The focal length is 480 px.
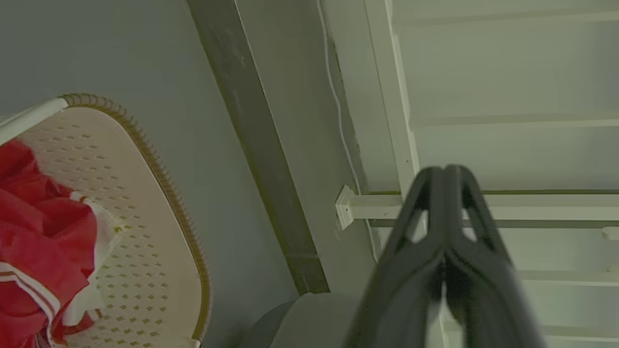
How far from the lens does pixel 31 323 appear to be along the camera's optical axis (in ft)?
1.483

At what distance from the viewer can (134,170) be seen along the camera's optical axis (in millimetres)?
489

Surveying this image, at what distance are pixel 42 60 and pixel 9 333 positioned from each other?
267 mm

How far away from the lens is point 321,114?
0.982m

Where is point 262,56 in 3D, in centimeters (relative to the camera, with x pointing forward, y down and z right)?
(77.9, -18.8, -7.1)

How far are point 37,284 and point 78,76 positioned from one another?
23.8 cm

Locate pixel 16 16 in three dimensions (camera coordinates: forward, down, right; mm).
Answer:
(517, -154, -278)

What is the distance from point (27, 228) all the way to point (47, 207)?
3.4 centimetres

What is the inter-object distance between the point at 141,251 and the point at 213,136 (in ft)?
0.921

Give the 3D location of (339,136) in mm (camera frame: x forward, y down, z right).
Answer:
(1069, -84, 68)

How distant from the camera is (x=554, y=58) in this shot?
917 mm

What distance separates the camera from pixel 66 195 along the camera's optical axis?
1.702 feet

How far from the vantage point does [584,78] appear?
910 millimetres

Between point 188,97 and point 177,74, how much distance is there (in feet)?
0.124

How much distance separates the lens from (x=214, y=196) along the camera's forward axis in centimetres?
79.3

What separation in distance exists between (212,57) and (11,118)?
442 mm

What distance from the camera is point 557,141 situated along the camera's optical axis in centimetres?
99.3

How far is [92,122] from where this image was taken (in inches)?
17.93
